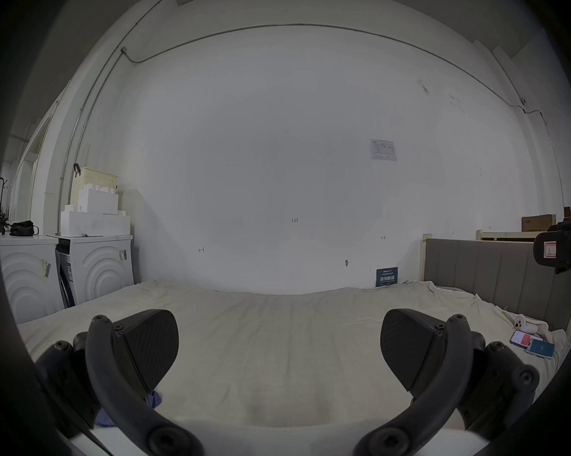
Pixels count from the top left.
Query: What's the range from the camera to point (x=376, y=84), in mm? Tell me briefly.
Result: From the viewpoint of this photo, point (x=376, y=84) is 1152 millimeters away.
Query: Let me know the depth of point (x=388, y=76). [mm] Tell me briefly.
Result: Measured from the camera, point (x=388, y=76) is 1145 millimeters away.
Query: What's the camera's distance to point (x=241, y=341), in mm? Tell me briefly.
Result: From the viewpoint of this photo, point (x=241, y=341) is 559 millimeters away.
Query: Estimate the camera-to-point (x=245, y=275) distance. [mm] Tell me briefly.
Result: Point (x=245, y=275) is at a depth of 1175 millimeters.
